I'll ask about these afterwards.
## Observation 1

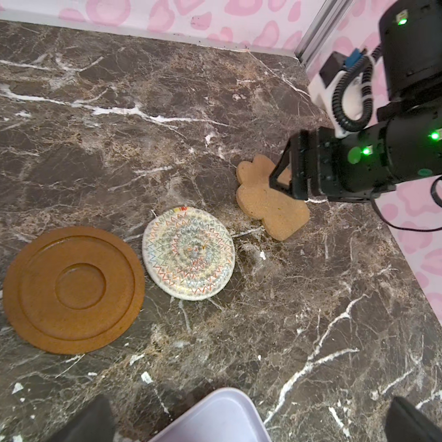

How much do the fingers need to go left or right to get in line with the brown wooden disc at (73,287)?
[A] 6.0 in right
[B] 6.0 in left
B
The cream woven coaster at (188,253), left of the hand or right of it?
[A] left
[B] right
A
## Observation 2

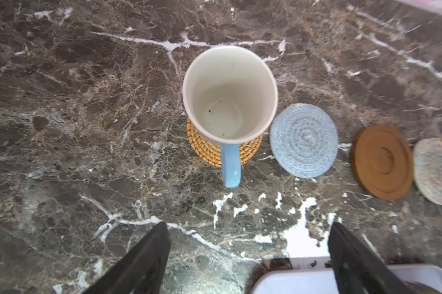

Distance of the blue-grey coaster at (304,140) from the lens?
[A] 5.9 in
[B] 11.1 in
B
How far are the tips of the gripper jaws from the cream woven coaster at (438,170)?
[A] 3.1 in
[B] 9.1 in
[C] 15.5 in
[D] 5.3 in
C
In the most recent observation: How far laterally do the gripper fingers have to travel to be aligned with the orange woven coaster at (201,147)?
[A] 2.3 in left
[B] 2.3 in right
A
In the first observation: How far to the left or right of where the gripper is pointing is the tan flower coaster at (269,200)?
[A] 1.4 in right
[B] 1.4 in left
A
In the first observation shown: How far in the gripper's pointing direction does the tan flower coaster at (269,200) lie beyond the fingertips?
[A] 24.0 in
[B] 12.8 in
B
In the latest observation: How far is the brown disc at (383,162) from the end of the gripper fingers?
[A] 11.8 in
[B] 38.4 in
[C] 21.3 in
A
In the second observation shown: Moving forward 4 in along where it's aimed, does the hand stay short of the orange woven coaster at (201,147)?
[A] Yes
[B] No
A
